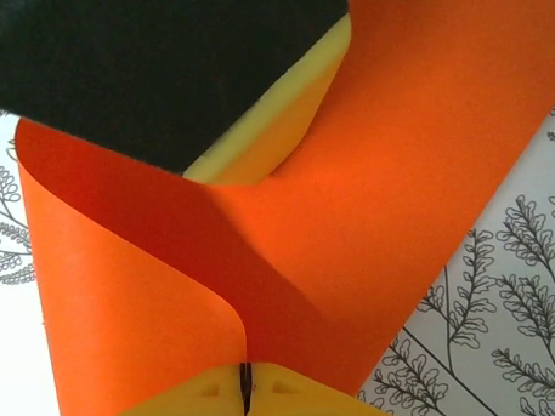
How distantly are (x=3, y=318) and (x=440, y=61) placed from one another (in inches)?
4.74

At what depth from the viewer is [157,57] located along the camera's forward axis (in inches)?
2.32

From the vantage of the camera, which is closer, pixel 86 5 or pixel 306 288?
pixel 86 5

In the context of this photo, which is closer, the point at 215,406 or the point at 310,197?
the point at 215,406

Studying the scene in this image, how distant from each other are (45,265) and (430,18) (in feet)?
0.343

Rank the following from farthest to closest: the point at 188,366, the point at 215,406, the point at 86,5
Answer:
the point at 188,366 → the point at 215,406 → the point at 86,5

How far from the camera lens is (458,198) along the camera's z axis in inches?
4.35

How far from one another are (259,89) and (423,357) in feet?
0.242

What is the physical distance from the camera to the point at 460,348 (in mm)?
110

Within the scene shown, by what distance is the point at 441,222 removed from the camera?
0.110 metres

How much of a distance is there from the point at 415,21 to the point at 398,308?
66 mm

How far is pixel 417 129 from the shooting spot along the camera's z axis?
0.111m

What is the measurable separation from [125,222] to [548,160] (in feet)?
0.320

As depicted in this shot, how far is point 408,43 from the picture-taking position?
0.368ft

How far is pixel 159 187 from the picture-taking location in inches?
4.30

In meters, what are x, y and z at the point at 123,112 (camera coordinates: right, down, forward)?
(-0.020, -0.012, 0.060)

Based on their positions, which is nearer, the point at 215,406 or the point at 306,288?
the point at 215,406

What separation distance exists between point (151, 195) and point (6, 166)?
3.8 cm

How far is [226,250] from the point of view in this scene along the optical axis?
10.9 cm

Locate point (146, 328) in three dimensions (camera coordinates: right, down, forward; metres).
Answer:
(-0.027, 0.025, 0.097)

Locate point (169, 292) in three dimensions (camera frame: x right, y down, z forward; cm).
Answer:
(-2.3, 1.8, 9.9)

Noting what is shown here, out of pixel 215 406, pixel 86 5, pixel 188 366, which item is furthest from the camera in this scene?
pixel 188 366

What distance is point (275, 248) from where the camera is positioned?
0.358ft
